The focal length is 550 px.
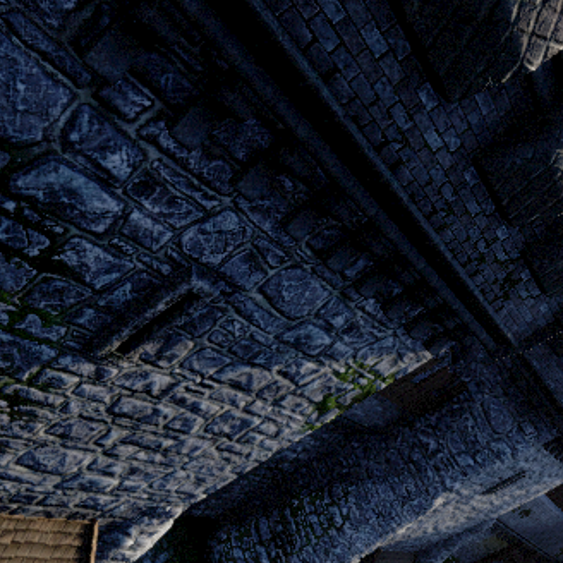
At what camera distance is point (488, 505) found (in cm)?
2447

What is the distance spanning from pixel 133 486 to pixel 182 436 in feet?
6.15

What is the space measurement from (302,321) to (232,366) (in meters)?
1.34

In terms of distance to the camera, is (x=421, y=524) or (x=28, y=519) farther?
(x=421, y=524)

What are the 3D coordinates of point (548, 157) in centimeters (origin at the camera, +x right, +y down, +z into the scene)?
(273, -130, 568)

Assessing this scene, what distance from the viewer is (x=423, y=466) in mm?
20523

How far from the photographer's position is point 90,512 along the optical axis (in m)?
11.1

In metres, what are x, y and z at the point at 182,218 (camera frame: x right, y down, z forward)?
(-1.09, -0.70, 5.96)

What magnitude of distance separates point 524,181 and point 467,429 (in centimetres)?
1595

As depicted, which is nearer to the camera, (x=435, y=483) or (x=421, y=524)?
(x=435, y=483)

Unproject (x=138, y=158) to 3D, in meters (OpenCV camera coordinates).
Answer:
(-1.39, -1.19, 5.17)

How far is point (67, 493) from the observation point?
10.2m

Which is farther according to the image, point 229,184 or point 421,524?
point 421,524

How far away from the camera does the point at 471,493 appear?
70.7 ft

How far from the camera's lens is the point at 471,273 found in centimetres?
800

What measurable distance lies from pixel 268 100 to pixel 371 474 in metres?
19.2

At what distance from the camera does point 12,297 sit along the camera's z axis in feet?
19.7

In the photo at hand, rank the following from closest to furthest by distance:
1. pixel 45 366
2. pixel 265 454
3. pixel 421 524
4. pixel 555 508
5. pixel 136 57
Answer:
pixel 136 57, pixel 45 366, pixel 265 454, pixel 421 524, pixel 555 508

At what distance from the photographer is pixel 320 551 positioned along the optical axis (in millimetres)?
20933

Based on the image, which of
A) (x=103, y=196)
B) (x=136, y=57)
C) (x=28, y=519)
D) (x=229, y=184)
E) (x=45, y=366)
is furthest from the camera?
(x=28, y=519)

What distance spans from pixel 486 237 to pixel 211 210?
377 cm

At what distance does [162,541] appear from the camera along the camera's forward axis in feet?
68.9

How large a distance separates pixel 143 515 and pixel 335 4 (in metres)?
11.3
